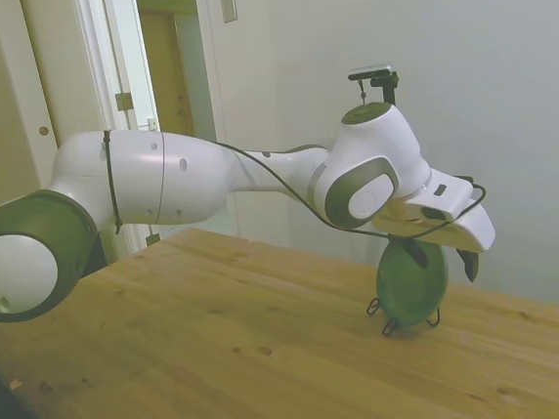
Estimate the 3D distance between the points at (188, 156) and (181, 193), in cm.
4.1
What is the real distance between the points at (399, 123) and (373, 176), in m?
0.080
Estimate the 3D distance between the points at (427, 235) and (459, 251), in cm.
5.0
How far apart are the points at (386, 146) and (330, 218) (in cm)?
11.8
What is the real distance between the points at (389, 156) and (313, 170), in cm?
10.2
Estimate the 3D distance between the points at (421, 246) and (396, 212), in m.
0.162
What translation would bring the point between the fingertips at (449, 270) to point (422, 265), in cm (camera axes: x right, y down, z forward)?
-3.3, -0.3, 2.8
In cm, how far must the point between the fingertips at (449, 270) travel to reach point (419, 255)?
5.1
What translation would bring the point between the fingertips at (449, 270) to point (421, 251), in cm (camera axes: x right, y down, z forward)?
-3.8, -2.8, 2.1
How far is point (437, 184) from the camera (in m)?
0.543
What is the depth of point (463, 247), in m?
0.561
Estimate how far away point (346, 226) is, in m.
0.512
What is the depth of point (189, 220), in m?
0.434
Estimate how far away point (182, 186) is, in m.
0.406
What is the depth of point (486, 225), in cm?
52.6
